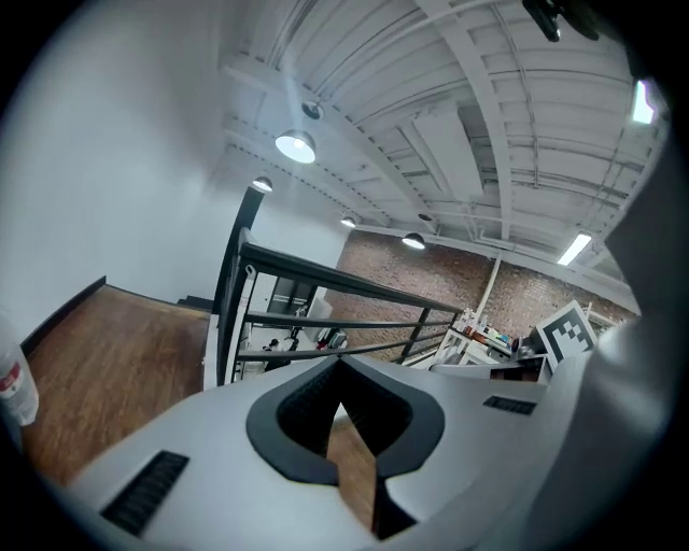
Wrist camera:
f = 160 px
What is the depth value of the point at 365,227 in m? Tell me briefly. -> The point at 365,227 sits about 6.81 m away.
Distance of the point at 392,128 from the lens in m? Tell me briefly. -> About 1.91 m from the camera.
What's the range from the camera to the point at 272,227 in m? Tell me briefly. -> Depth: 5.64 m.
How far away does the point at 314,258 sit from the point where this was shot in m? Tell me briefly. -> I'd say 7.17 m.
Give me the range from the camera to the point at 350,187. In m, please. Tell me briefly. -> Close to 4.71 m.
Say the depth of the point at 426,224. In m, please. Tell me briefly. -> I'd say 4.19 m.
